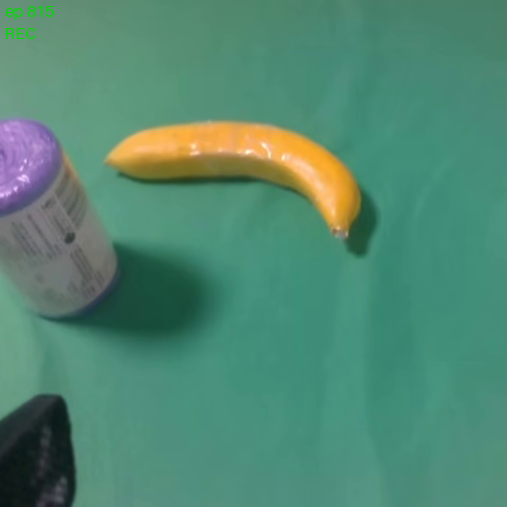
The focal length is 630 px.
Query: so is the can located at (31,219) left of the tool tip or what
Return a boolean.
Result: true
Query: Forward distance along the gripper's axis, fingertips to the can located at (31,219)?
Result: Estimated 207 mm.
